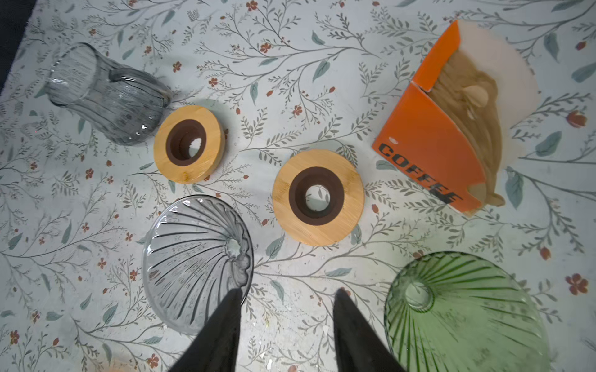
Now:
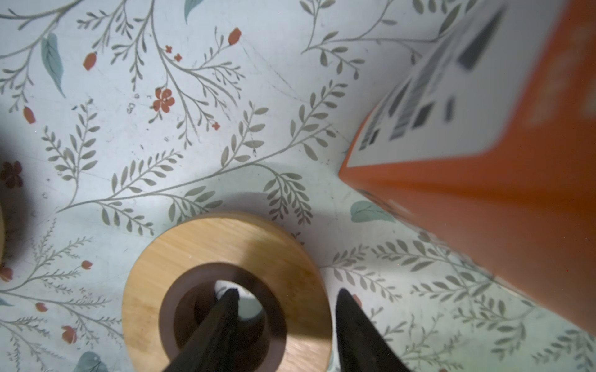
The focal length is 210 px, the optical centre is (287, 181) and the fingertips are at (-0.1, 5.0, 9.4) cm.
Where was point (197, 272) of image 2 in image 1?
[309, 170]
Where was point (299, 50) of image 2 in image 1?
[359, 96]
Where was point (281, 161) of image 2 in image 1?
[345, 139]
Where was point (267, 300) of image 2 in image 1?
[337, 183]
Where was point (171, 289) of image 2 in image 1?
[297, 176]
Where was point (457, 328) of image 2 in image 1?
[427, 227]
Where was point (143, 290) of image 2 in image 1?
[285, 175]
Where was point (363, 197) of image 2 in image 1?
[382, 158]
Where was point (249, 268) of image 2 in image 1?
[331, 169]
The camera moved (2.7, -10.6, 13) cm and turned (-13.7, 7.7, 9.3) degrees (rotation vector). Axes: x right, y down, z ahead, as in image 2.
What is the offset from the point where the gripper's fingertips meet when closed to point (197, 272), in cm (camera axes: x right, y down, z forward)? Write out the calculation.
Match in image 1: (309, 170)
Lens distortion: small
Without the rotation = (309, 170) rotated by (13.7, -7.7, -9.3) degrees = (275, 117)
Parallax in y = 117 − 272 = -155 px
Pixels from centre = 117 − 181 = -64 px
Depth = (focal length × move down − pixels from centre × move ahead) / parallax = (210 × (-10.6) − (-64) × 13) / (-155) = (-2226 − (-832)) / (-155) = -1394 / (-155) = 9.0 cm
Right of the camera ≈ -3.9 cm
Down from the camera ≈ 3.7 cm
From the fingertips = (right, down, depth) − fingertips = (-3.9, 3.7, 9.0) − (-0.1, 5.0, 9.4) = (-3.8, -1.3, -0.4) cm
Between the fingers? maybe
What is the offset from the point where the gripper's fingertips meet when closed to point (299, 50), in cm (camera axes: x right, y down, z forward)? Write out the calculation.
Match in image 1: (359, 96)
Lens distortion: small, but non-square pixels can throw off triangulation
Estimated depth ≈ 10.8 cm
Right of the camera ≈ 0.6 cm
Down from the camera ≈ -6.4 cm
From the fingertips = (right, down, depth) − fingertips = (0.6, -6.4, 10.8) − (-0.1, 5.0, 9.4) = (0.7, -11.4, 1.4) cm
Between the fingers? no
